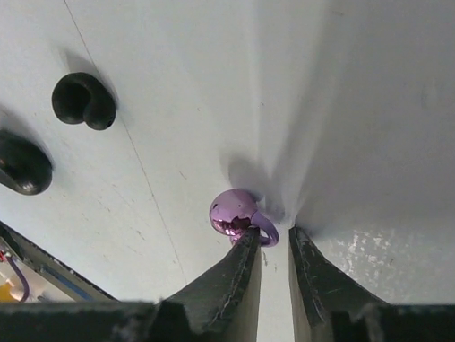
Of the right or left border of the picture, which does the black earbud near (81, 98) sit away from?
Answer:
Right.
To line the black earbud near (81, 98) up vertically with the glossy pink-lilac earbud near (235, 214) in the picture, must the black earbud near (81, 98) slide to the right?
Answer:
Yes.
